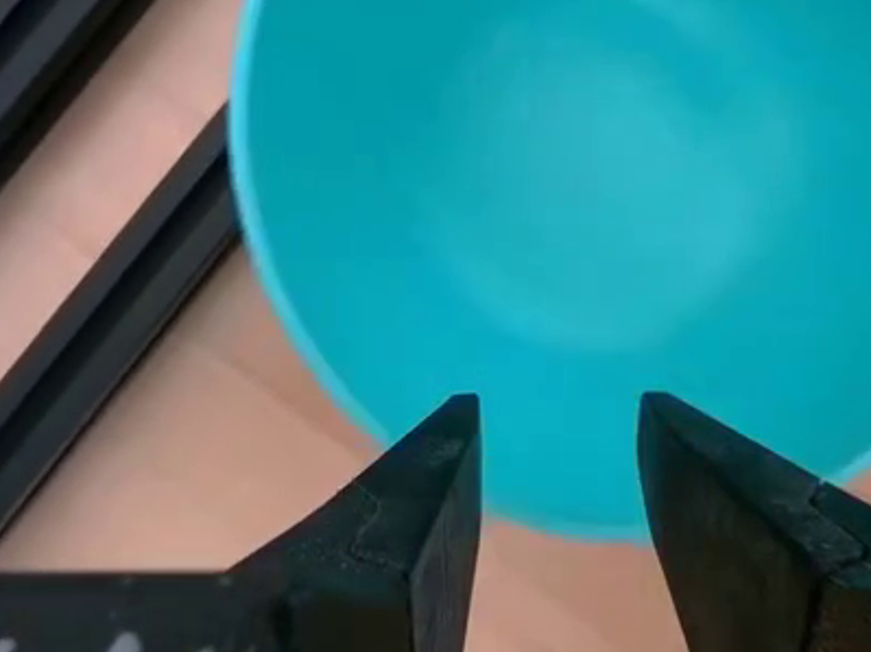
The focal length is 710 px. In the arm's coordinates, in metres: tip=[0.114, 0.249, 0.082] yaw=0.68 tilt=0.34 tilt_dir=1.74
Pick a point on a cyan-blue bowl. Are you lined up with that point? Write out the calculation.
Cyan-blue bowl: pixel (636, 140)
Going straight down, the gripper lands at: (501, 377)
Gap right in the image ≈ 0.041 m
Gap up in the image ≈ 0.061 m
Image right, in the arm's axes = (cos(yaw), sin(yaw)) = (cos(0.68), sin(0.68)) = (0.778, 0.629)
Image up, in the arm's axes = (-sin(yaw), cos(yaw)) = (-0.629, 0.778)
Move = gap right · image right + gap up · image up = 0.041 · (0.778, 0.629) + 0.061 · (-0.629, 0.778) = (-0.006, 0.073) m
Target = tip + move = (0.114, 0.249) + (-0.006, 0.073) = (0.108, 0.322) m
Distance to move = √((-0.006)² + 0.073²) = 0.073 m
Lined up (within 0.02 m)? 0.073 ≥ 0.02, so no
